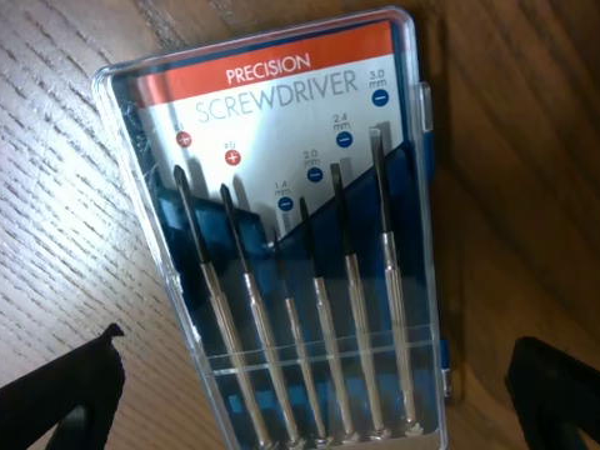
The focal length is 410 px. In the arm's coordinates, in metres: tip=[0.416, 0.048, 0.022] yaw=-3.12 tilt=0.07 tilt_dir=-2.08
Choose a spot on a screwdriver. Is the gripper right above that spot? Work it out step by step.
Screwdriver: pixel (224, 319)
Where the gripper would land: (307, 297)
Error right in the picture ≈ -0.026 m
Error up in the picture ≈ -0.006 m
Picture right, in the arm's axes = (cos(yaw), sin(yaw)) = (cos(-3.12), sin(-3.12)) = (-1.000, -0.022)
Picture up, in the arm's axes = (-sin(yaw), cos(yaw)) = (0.022, -1.000)
Move = error right · picture right + error up · picture up = -0.026 · (-1.000, -0.022) + (-0.006) · (0.022, -1.000) = (0.026, 0.007) m
Target = tip + move = (0.416, 0.048) + (0.026, 0.007) = (0.442, 0.055) m
Length of the move = √(0.026² + 0.007²) = 0.027 m
Lined up (within 0.02 m)? 0.027 ≥ 0.02, so no
